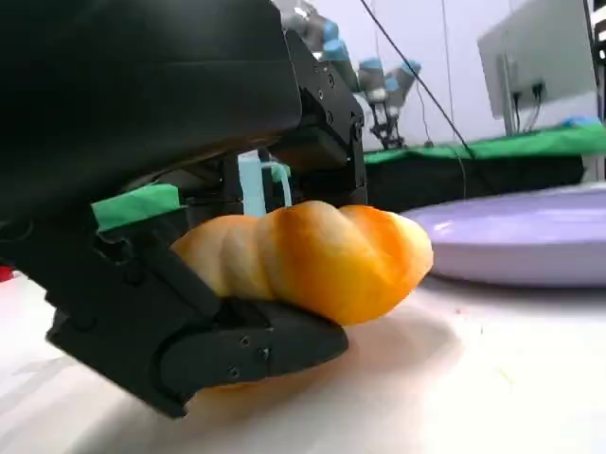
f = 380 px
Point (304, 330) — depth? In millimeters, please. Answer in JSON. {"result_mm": 103}
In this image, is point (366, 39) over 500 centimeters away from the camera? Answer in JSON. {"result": false}
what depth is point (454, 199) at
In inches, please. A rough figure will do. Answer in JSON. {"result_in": 34}
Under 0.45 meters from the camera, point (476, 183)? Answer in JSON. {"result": false}
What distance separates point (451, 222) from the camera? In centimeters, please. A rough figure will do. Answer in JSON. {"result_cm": 31}
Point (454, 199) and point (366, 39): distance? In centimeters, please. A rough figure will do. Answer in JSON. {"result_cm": 147}
